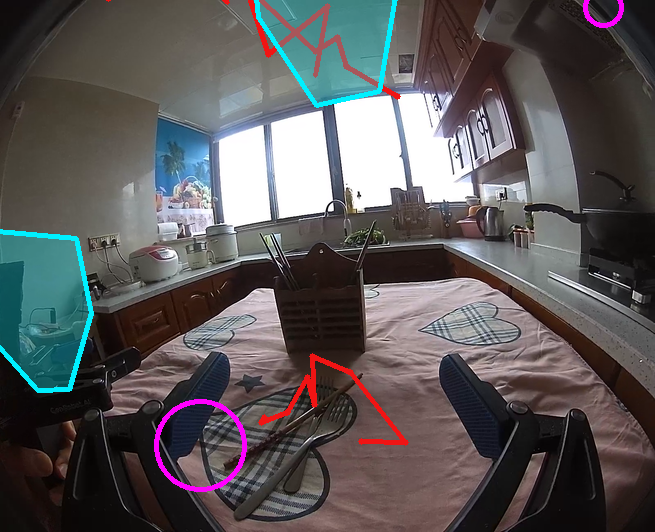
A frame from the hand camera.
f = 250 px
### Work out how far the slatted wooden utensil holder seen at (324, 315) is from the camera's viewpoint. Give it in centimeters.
41.6

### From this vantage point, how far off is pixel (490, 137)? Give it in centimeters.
97.0

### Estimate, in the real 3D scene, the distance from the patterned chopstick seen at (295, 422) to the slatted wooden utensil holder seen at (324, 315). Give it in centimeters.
19.5

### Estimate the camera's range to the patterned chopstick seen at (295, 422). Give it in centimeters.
25.3

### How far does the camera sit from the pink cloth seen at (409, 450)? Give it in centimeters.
19.6

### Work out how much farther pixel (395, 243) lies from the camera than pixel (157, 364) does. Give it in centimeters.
128.4

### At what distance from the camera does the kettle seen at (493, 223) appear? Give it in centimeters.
136.0

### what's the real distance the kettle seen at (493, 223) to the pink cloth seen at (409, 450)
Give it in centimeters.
160.3

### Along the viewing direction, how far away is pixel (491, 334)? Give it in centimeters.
37.4

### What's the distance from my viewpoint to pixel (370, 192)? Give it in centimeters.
221.8

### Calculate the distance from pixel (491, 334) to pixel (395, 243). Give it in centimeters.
136.2

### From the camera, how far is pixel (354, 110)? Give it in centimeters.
207.9

